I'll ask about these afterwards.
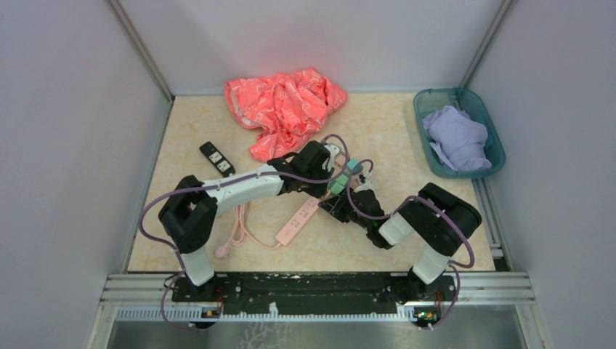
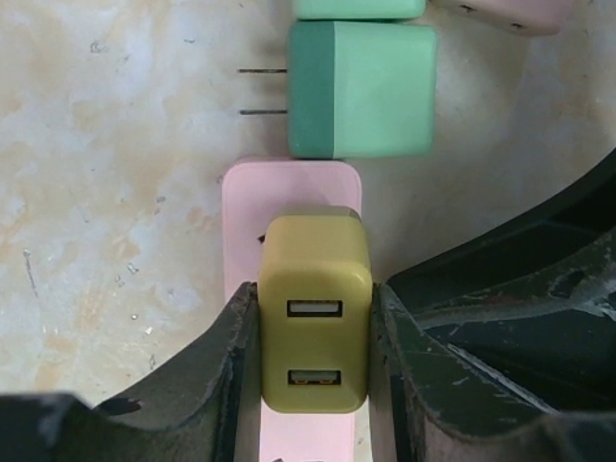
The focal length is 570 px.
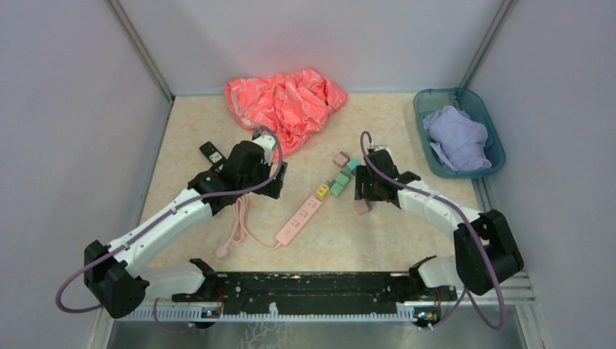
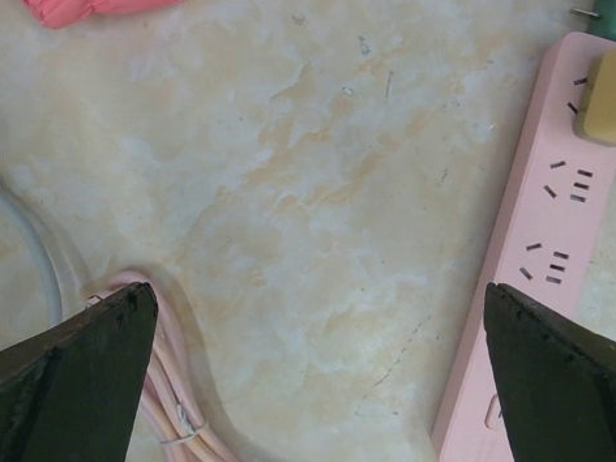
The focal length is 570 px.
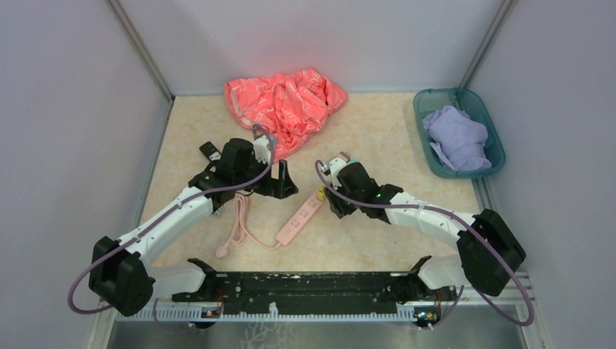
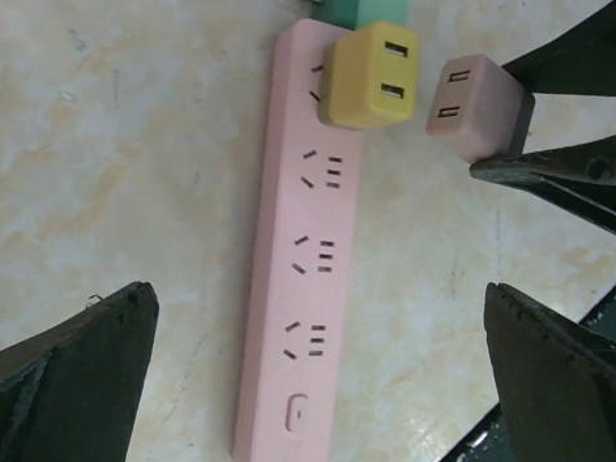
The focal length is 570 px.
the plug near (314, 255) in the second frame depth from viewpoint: 13 cm.
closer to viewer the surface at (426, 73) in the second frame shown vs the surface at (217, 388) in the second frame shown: The surface at (217, 388) in the second frame shown.
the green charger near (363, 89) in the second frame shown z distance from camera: 17 cm.
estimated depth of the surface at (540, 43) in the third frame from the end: 30 cm.
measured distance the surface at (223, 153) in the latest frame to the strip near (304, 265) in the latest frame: 7 cm.
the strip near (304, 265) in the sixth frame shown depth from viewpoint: 28 cm.
